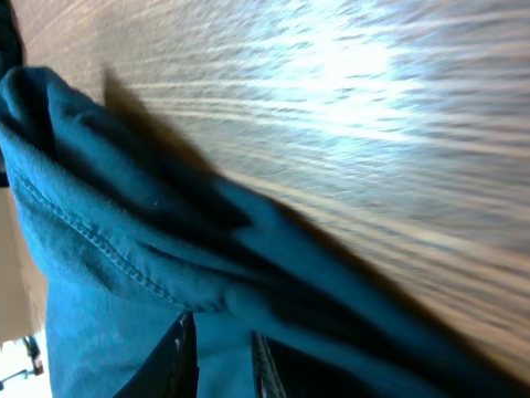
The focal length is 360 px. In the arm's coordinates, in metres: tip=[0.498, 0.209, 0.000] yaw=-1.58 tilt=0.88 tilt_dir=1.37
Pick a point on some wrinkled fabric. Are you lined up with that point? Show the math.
Wrinkled fabric: at (159, 242)
Spot straight below the gripper: (232, 329)
Error right in the picture ≈ -0.017 m
Error up in the picture ≈ 0.022 m
Picture right, in the arm's axes = (cos(yaw), sin(yaw)) = (cos(-1.58), sin(-1.58)) = (-0.009, -1.000)
Picture up, in the arm's axes = (-sin(yaw), cos(yaw)) = (1.000, -0.009)
Move = error right × picture right + error up × picture up = -0.017 × (-0.009, -1.000) + 0.022 × (1.000, -0.009) = (0.022, 0.017) m
Target = tip + move = (0.498, 0.209) + (0.022, 0.017) = (0.520, 0.226) m
Length of the move = √(0.022² + 0.017²) = 0.028 m
Lined up (within 0.02 m)? 0.028 ≥ 0.02, so no
